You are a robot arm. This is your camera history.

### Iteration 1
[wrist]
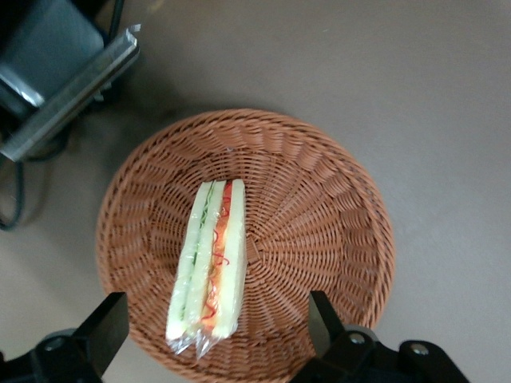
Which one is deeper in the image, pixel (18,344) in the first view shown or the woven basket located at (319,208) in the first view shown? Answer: Of the woven basket located at (319,208) in the first view shown and pixel (18,344) in the first view shown, the more distant from the viewpoint is pixel (18,344) in the first view shown.
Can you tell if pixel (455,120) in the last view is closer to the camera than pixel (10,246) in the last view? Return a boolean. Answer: True

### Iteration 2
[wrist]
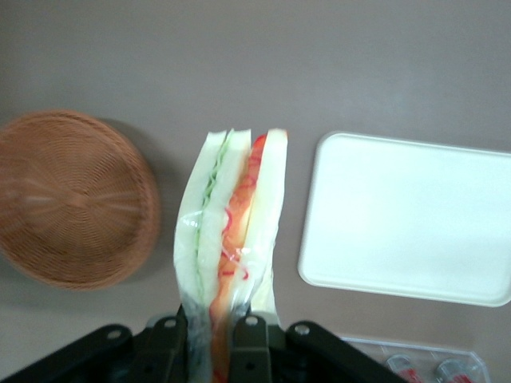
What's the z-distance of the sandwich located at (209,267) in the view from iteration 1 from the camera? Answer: Measured from the camera, the sandwich located at (209,267) in the view from iteration 1 is 26.7 centimetres away.
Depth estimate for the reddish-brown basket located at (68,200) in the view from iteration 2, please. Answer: The depth of the reddish-brown basket located at (68,200) in the view from iteration 2 is 52.3 centimetres.
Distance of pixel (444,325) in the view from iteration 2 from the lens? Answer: The image puts pixel (444,325) in the view from iteration 2 at a depth of 55.6 centimetres.
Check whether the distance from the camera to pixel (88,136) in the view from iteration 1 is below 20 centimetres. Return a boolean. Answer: False
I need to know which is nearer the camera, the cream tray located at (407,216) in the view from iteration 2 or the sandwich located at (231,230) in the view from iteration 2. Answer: The nearer to the camera, of the cream tray located at (407,216) in the view from iteration 2 and the sandwich located at (231,230) in the view from iteration 2, is the sandwich.
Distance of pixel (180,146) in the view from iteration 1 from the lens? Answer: The estimated depth of pixel (180,146) in the view from iteration 1 from the camera is 29.7 centimetres.
